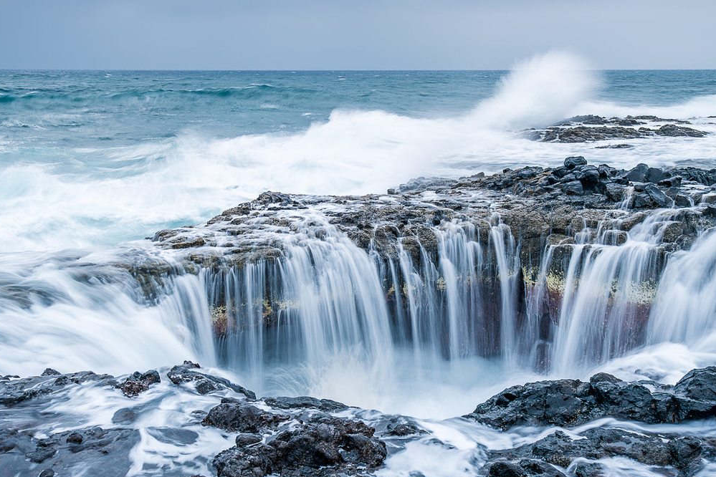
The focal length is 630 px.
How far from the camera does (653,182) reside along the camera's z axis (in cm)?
1065

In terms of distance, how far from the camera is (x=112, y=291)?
26.0 feet

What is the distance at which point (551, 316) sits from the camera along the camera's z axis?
342 inches

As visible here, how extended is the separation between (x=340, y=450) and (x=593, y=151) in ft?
53.0

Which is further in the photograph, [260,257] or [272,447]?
[260,257]

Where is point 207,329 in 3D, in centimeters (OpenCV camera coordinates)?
(-187, 114, 808)

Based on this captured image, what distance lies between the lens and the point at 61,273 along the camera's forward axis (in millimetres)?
7979

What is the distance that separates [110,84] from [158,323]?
61877mm

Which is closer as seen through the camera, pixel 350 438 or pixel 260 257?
pixel 350 438

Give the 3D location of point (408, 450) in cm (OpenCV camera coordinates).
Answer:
(38, 157, 467)

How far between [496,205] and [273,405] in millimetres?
5869

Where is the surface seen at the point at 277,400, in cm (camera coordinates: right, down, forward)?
(-68, 140, 550)

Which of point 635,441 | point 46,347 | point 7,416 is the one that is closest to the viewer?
point 635,441

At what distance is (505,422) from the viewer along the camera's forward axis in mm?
5119

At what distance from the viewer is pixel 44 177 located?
62.7ft

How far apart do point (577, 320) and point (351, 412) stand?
13.8 ft

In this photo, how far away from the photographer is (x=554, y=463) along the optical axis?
14.0 ft

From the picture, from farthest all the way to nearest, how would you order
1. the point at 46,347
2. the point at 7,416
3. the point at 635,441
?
the point at 46,347, the point at 7,416, the point at 635,441

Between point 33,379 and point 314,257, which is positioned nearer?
point 33,379

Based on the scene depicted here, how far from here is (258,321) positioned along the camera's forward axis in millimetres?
8369

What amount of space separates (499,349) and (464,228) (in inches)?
71.5

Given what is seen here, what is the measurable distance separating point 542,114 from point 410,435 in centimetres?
2889

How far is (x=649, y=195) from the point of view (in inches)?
376
